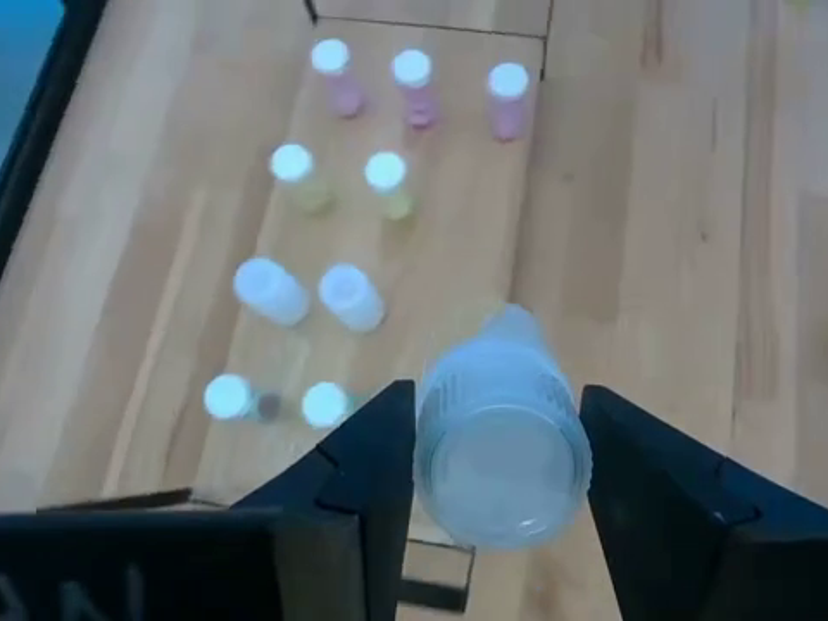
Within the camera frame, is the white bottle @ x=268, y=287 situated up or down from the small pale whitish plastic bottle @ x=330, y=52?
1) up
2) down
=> 2) down
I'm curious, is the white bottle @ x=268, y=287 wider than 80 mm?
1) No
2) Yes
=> 1) No
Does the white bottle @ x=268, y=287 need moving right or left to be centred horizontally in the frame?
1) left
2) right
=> 2) right
